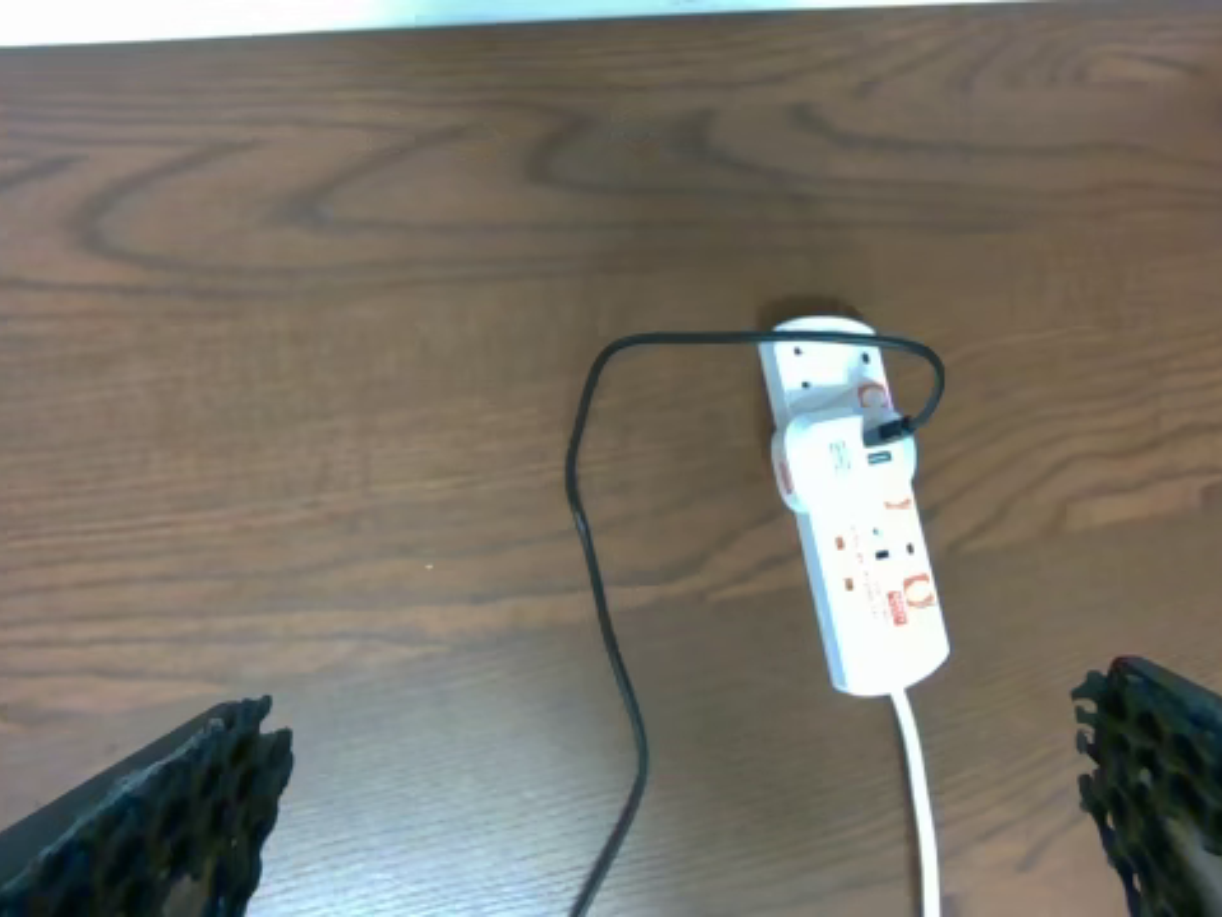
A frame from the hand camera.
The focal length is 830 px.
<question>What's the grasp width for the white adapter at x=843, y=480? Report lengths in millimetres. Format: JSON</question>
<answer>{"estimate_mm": 66}</answer>
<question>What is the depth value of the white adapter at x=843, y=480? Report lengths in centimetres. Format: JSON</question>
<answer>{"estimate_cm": 41.7}</answer>
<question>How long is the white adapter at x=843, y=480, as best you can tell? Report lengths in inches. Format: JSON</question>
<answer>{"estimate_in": 7.5}</answer>
